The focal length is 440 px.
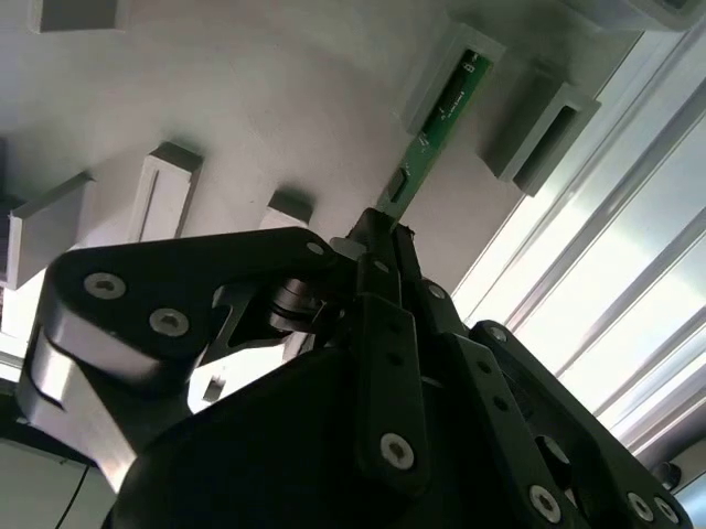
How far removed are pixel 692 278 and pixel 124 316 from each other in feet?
0.764

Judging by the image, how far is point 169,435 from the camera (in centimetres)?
6.1

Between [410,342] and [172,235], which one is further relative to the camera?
[172,235]

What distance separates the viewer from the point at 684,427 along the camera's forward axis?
248mm

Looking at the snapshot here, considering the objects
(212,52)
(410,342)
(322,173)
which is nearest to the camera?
(410,342)

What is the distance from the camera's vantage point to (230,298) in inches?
3.80

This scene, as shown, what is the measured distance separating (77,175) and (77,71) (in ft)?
0.133

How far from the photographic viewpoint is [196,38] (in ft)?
0.486

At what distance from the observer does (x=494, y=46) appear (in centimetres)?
12.5

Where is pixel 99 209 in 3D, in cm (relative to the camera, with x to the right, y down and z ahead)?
(-10.6, -2.2, 18.3)

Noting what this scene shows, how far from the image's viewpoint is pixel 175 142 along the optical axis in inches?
6.57

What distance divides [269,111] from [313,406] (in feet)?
0.389

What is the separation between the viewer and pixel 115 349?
67mm

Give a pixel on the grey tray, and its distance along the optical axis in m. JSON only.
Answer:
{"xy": [289, 208], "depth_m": 0.173}

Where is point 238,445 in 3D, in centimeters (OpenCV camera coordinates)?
(-1.6, 2.7, 6.3)

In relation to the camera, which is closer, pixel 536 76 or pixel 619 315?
pixel 536 76

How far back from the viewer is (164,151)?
0.163 meters

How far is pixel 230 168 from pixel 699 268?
0.693 ft
